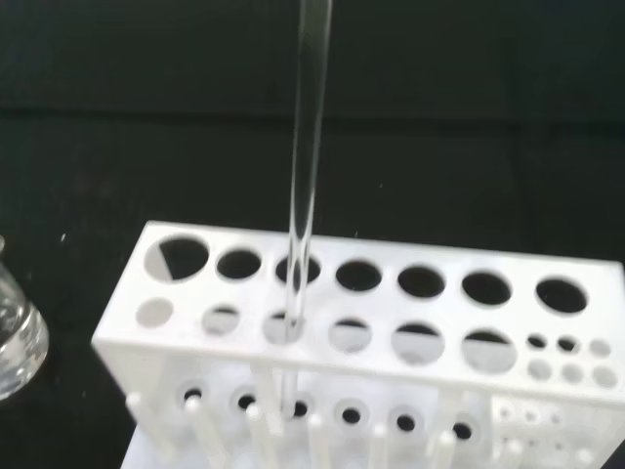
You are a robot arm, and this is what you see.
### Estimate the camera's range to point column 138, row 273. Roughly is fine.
about 28 centimeters

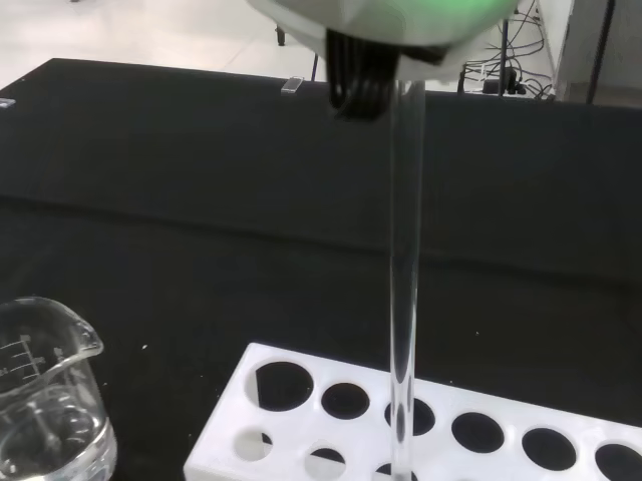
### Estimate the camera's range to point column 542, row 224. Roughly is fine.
about 52 centimeters

